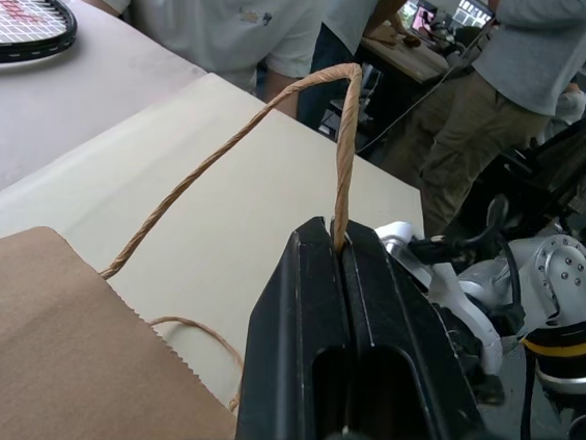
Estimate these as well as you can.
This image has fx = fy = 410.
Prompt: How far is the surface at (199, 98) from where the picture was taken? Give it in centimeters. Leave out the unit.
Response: 55.7

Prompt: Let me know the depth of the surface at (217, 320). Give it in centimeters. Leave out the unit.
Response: 30.0

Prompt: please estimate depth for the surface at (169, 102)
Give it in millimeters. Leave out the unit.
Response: 509

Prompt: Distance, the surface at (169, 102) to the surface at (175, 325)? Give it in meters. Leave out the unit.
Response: 0.324

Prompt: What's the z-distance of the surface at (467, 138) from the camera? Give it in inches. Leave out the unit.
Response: 49.0

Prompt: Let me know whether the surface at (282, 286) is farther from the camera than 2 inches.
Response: yes

